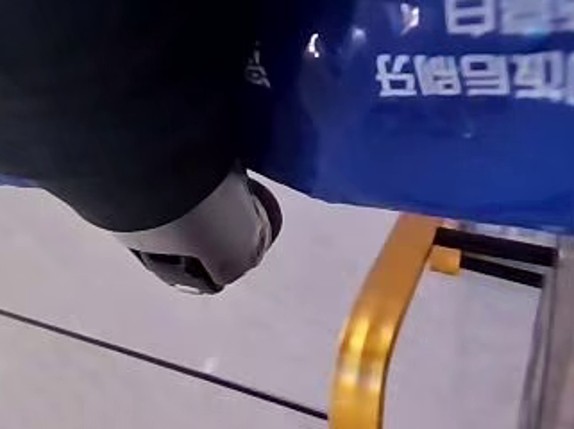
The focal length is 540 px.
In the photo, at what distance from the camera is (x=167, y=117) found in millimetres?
62

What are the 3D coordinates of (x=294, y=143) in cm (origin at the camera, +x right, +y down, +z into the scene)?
(0.1, -1.0, 7.7)

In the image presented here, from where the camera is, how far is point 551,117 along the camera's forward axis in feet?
0.21

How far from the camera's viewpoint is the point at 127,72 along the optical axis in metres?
0.06

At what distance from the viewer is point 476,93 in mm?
65

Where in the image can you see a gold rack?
[372,376]

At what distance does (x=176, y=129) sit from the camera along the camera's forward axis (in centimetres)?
6.4

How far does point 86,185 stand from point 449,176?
0.149 feet

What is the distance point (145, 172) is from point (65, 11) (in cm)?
2.2

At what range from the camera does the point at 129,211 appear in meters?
0.07

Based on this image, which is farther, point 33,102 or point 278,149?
point 278,149

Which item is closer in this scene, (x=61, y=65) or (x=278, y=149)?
(x=61, y=65)

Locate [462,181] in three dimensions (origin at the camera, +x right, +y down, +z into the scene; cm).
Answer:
(2.2, -0.4, 7.0)

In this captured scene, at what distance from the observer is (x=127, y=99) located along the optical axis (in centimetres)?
5.8

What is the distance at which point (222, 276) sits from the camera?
0.287 feet

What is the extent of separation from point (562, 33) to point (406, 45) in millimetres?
16

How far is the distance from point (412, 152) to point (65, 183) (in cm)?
4.4
